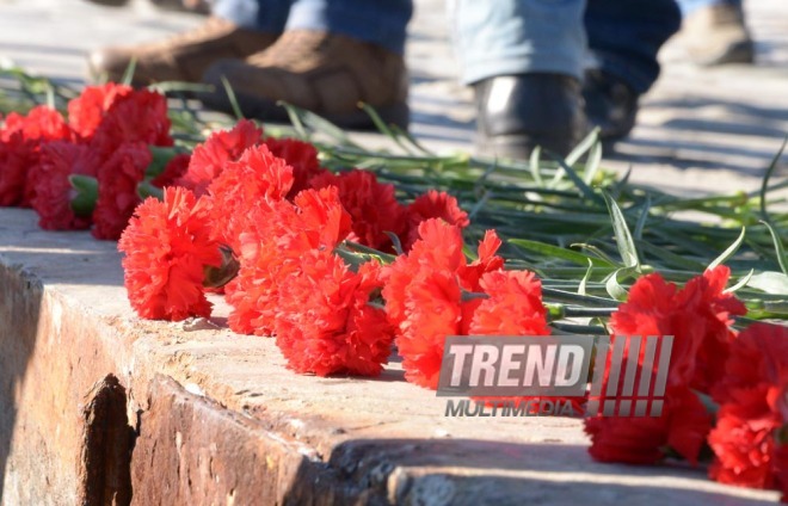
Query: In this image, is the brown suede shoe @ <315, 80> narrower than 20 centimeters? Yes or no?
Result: Yes
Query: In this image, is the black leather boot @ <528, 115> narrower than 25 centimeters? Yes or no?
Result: Yes
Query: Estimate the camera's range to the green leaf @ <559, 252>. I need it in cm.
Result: Estimated at 150.1 centimeters.
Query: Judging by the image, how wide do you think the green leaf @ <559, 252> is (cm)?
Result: 0.7 centimeters
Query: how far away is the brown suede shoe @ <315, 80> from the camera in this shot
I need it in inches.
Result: Its depth is about 107.7 inches.
